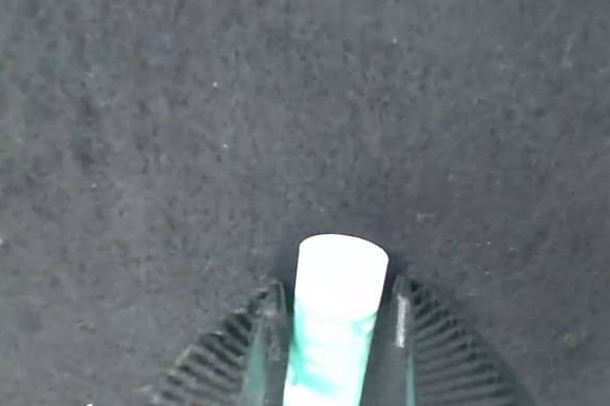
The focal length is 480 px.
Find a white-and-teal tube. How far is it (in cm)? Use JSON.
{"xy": [329, 334], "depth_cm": 11.7}
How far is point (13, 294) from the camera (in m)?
0.125
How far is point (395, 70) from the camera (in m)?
0.106
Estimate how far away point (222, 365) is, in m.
0.098
